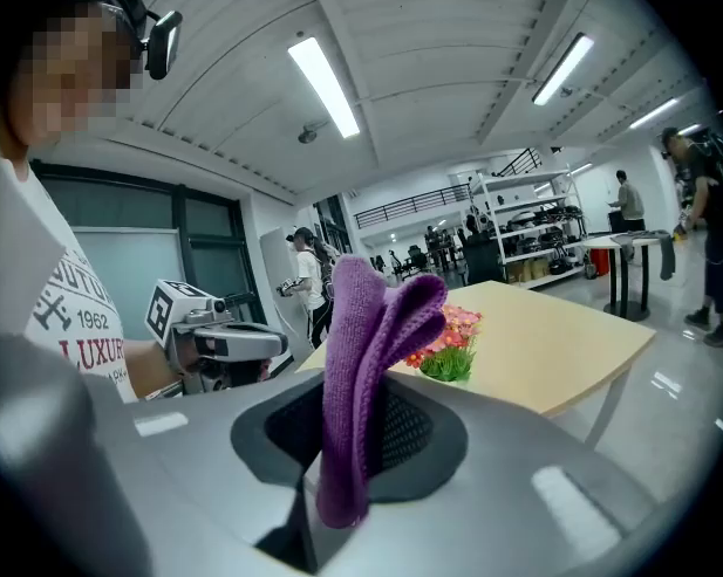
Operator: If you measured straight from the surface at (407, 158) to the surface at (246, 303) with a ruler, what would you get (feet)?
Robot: 11.7
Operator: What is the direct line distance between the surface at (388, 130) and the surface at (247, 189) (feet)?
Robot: 7.3
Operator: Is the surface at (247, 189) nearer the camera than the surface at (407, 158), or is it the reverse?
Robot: surface at (247, 189)
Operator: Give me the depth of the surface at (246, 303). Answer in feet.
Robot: 7.6
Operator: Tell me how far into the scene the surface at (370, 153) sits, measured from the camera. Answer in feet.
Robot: 8.2
